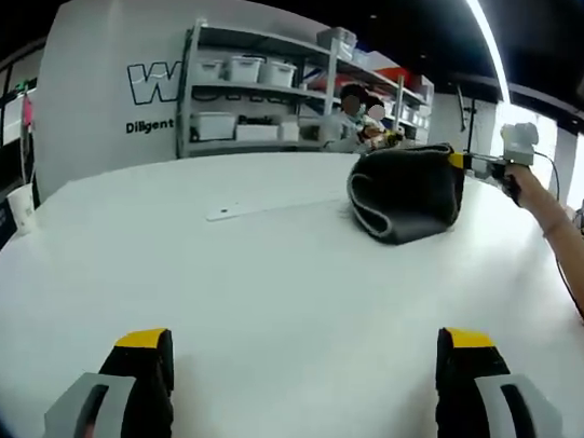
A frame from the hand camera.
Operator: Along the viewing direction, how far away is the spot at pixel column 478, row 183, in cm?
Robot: It's 110.4cm away.
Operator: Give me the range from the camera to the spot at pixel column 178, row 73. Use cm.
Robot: It's 184.1cm away.
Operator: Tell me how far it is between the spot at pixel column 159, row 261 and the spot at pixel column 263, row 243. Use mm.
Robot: Just about 121mm.
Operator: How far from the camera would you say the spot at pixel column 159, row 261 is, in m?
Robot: 0.209m or so.
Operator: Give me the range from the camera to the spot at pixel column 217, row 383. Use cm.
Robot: 10.4cm.
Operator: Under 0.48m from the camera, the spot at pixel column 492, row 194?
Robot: Nope
